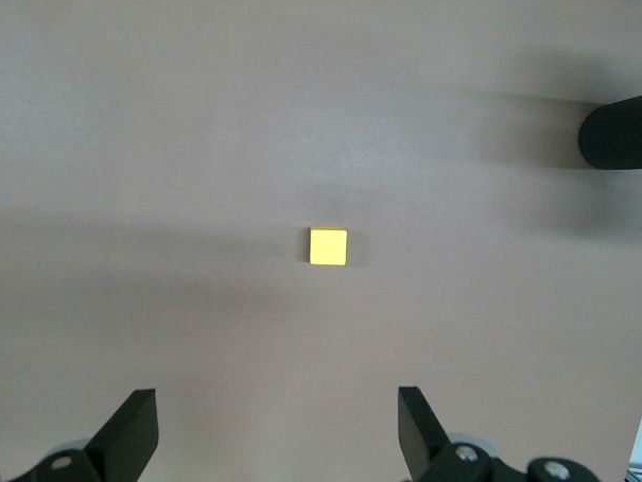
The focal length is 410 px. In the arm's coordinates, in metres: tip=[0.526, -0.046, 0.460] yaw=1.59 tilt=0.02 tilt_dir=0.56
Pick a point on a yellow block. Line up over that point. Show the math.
Yellow block: at (327, 239)
Where the gripper would land: (292, 245)
Error right in the picture ≈ 0.050 m
Error up in the picture ≈ 0.014 m
Picture right, in the arm's axes = (cos(yaw), sin(yaw)) = (cos(1.59), sin(1.59)) = (-0.019, 1.000)
Picture up, in the arm's axes = (-sin(yaw), cos(yaw)) = (-1.000, -0.019)
Move = error right · picture right + error up · picture up = 0.050 · (-0.019, 1.000) + 0.014 · (-1.000, -0.019) = (-0.015, 0.050) m
Target = tip + move = (0.526, -0.046) + (-0.015, 0.050) = (0.511, 0.004) m
Length of the move = √((-0.015)² + 0.050²) = 0.052 m
Lined up before the move (within 0.02 m)? 0.052 ≥ 0.02, so no
